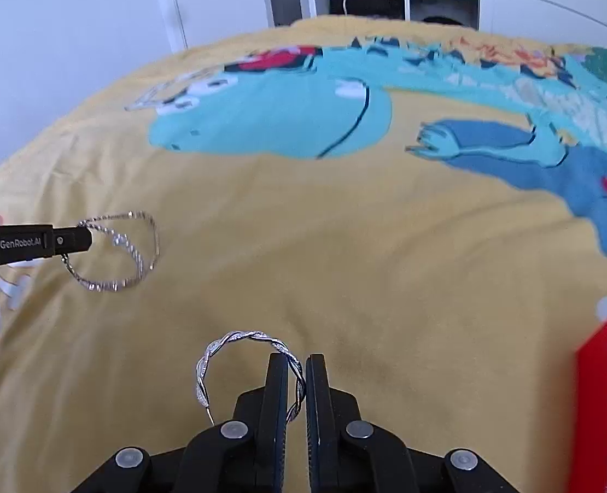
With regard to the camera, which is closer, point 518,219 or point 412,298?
point 412,298

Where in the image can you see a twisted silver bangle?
(228,359)

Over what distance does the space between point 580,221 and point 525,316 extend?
11.8 centimetres

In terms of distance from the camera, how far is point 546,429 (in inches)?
4.45

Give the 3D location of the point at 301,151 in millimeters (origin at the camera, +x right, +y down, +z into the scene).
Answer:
(-1, -87, 300)

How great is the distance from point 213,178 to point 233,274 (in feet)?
0.373

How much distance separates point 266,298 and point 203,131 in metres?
0.257

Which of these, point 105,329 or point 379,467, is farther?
point 105,329

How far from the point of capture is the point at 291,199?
248 mm

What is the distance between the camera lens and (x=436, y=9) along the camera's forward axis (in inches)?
51.48

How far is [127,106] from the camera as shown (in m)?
0.522

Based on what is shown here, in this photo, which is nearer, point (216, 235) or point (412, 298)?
point (412, 298)

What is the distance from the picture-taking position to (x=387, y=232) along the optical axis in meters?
0.216

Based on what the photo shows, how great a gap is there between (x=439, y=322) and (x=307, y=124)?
0.833 ft

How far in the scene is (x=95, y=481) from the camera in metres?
0.049

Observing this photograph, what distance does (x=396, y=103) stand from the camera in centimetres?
36.6

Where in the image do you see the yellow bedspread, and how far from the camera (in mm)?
[343,260], 204 mm

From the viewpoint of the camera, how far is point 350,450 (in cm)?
7.0

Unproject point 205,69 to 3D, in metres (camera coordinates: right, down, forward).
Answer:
(-0.204, -0.383, 0.628)
